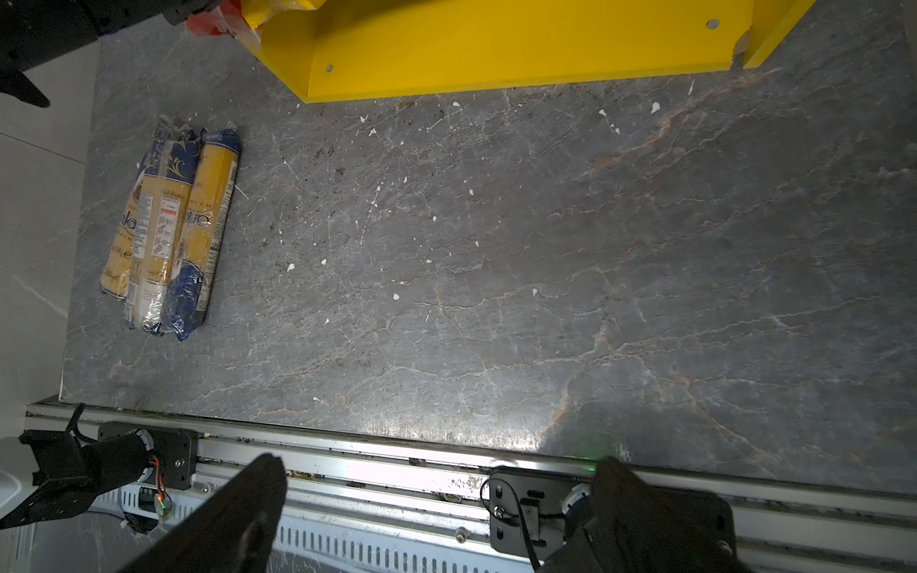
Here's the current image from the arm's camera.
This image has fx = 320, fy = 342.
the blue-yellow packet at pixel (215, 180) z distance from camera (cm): 45.2
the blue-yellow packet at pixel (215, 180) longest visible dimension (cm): 27.9
